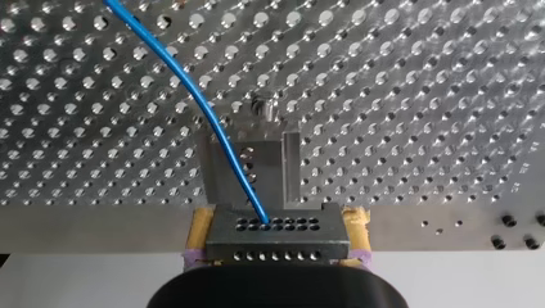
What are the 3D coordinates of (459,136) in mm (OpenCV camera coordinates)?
(137, -21, 287)

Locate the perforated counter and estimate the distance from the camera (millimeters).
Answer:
(418, 96), 268 millimeters

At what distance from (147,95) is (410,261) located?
29.5 cm

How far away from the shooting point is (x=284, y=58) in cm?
25.3

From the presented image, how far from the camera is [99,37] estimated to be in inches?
9.74

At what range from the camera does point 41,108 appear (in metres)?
0.281

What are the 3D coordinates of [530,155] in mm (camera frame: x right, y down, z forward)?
(195, -7, 296)

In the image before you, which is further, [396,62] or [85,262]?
[85,262]

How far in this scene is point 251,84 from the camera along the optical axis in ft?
0.868

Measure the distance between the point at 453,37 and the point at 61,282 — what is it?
1.517ft

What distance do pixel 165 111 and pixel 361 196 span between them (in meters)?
0.172

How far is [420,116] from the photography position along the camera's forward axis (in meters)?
0.279

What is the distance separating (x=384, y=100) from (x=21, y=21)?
0.242m

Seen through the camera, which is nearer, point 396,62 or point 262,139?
point 262,139

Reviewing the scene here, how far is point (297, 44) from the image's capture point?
247 millimetres

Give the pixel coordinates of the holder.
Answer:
[291, 170]

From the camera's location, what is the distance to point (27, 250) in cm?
37.5

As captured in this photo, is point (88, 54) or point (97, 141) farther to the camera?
point (97, 141)

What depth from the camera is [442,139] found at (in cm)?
29.1

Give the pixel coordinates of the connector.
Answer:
(276,234)
